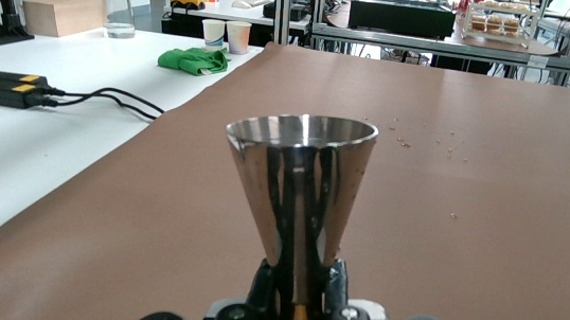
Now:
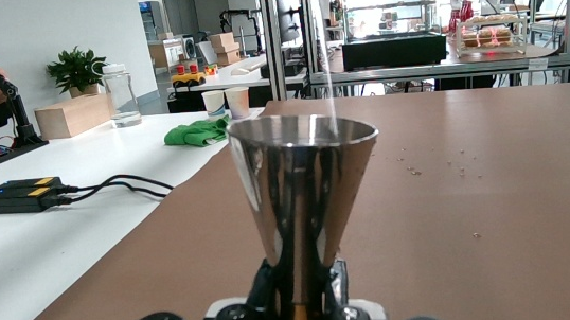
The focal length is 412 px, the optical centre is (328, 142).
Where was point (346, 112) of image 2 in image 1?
[345, 70]
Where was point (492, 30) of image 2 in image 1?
[501, 17]
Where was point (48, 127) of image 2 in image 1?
[35, 22]
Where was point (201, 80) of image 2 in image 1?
[201, 5]
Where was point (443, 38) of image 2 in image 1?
[452, 15]
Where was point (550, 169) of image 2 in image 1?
[531, 166]
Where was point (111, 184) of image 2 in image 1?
[100, 96]
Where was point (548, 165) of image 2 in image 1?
[530, 163]
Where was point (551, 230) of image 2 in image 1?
[522, 224]
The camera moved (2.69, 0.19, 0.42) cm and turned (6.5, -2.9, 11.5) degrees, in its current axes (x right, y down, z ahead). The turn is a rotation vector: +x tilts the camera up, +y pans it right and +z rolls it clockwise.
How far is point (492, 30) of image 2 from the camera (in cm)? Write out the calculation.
Match in image 1: (501, 17)
Lens distortion: small
With the camera's turn undone = (501, 17) rotated by (-6.5, 2.9, -11.5) degrees = (496, 31)
Shift in x = 496 - 492 = 4 px, too small to triangulate
Depth: about 204.5 cm
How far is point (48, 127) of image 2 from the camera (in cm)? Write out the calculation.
Match in image 1: (35, 22)
Lens distortion: small
With the camera's turn undone = (35, 22) rotated by (-6.5, 2.9, -11.5) degrees = (58, 129)
Shift in x = 58 - 48 = 10 px
Pixels from centre = 58 - 328 = -270 px
Depth = (focal length * move right - pixels from centre * move ahead) / shift = (412 * 2.69 - (-270) * 0.42) / 10 = (1108.28 - (-113.4)) / 10 = 1221.68 / 10 = 122.2 cm
